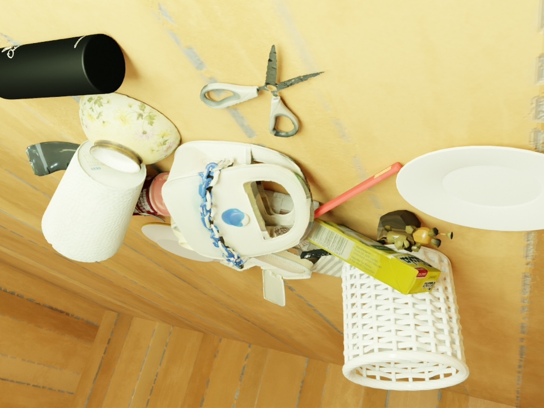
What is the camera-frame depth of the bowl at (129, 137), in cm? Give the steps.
Edge pixels: (84, 132), (179, 133)
Real size across the view ≈ 13.0 cm
Apparent size = √((179 − 84)² + (133 − 132)²) = 95 px
Focal length ≈ 520 px
Depth = focal length × real size ÷ apparent size = 520 × 13.0 ÷ 95 = 71.2 cm
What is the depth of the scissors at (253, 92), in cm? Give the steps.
Edge pixels: (203, 87), (298, 129)
Real size across the view ≈ 11.2 cm
Apparent size = √((298 − 203)² + (129 − 87)²) = 104 px
Depth = focal length × real size ÷ apparent size = 520 × 11.2 ÷ 104 = 56.0 cm
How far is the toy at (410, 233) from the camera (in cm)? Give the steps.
Edge pixels: (379, 220), (441, 245)
Real size across the view ≈ 9.3 cm
Apparent size = √((441 − 379)² + (245 − 220)²) = 67 px
Depth = focal length × real size ÷ apparent size = 520 × 9.3 ÷ 67 = 72.2 cm
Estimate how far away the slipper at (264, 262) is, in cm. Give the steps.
Edge pixels: (171, 231), (312, 268)
Real size across the view ≈ 25.0 cm
Apparent size = √((312 − 171)² + (268 − 231)²) = 146 px
Depth = focal length × real size ÷ apparent size = 520 × 25.0 ÷ 146 = 89.0 cm
